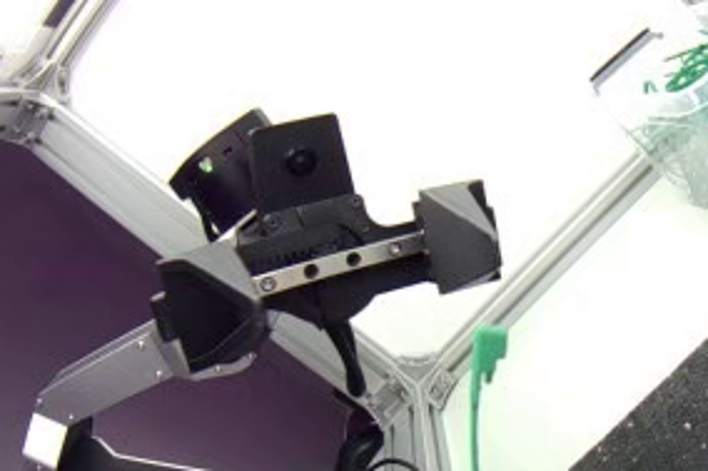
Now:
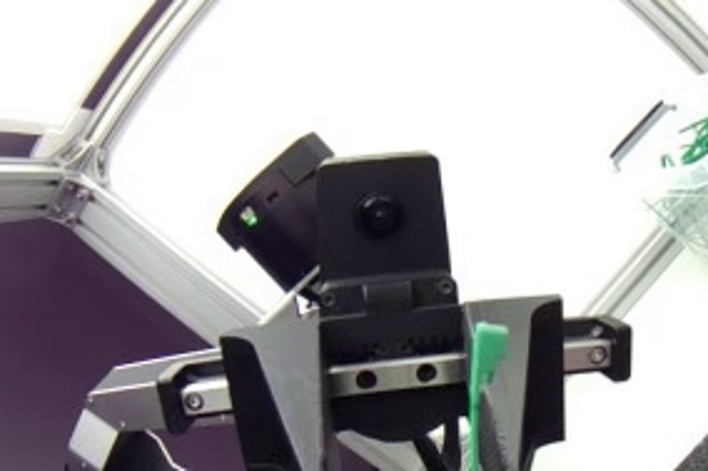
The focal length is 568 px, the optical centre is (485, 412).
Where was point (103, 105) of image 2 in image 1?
[65, 23]
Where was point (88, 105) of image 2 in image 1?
[50, 23]
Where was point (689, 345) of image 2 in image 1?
[661, 275]
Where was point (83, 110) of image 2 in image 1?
[45, 28]
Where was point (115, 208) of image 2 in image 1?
[76, 126]
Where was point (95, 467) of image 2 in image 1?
moved
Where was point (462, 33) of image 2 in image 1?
out of view
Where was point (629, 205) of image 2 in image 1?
[607, 130]
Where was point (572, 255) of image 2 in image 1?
[544, 177]
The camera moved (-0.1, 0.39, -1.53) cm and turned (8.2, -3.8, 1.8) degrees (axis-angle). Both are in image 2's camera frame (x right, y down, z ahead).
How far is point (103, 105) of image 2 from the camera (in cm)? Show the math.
Same point in image 1: (65, 23)
Lens distortion: too large to triangulate
Depth by eye ~ 57.3 cm
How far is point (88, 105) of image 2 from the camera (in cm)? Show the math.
Same point in image 1: (50, 23)
Lens distortion: too large to triangulate
Depth by eye ~ 55.7 cm
